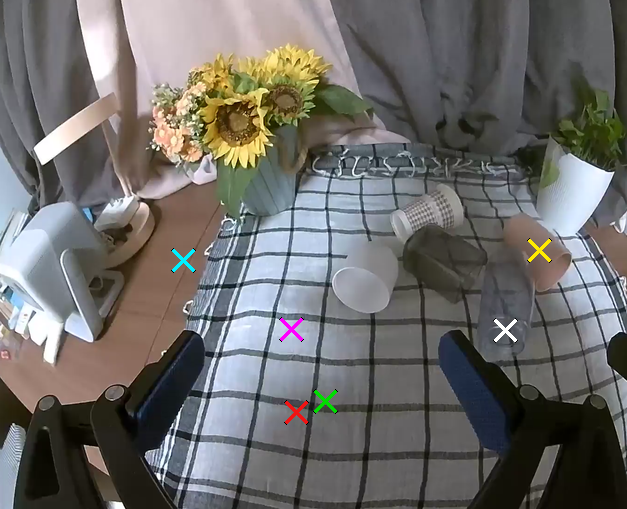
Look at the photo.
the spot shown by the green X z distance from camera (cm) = 27.4
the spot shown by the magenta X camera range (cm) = 33.9
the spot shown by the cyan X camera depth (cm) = 45.5
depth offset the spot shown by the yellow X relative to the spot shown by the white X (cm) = 4.8
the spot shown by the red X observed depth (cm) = 26.8
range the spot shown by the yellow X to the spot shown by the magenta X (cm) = 34.4
